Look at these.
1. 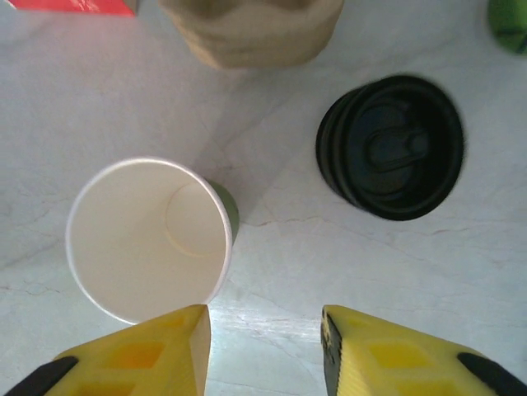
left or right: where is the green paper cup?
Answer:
right
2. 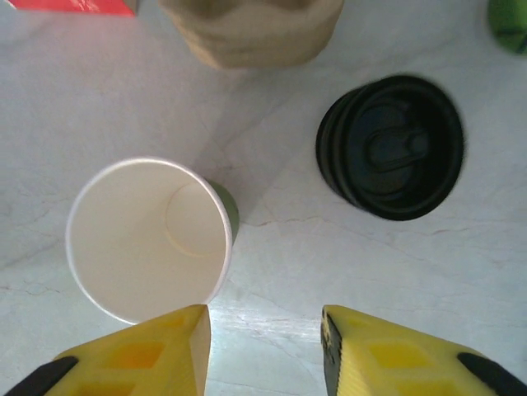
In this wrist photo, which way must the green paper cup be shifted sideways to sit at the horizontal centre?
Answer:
left
